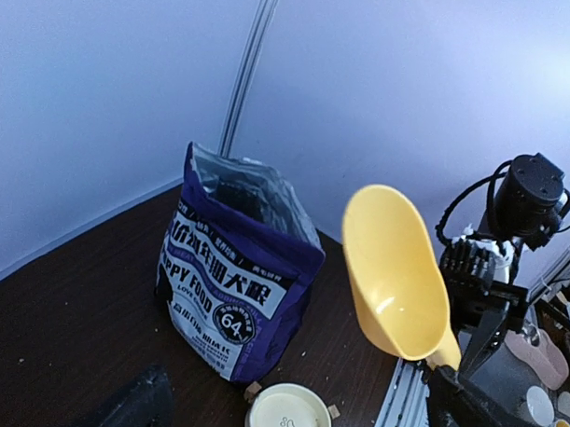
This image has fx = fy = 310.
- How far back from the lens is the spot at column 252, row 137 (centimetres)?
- 94.2 cm
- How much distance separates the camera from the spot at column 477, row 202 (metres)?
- 0.686 m
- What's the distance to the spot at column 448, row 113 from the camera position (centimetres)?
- 64.8 cm
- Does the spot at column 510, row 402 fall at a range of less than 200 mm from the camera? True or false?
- false
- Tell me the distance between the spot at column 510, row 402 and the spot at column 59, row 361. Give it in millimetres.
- 967 mm
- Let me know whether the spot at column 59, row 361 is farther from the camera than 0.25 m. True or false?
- true
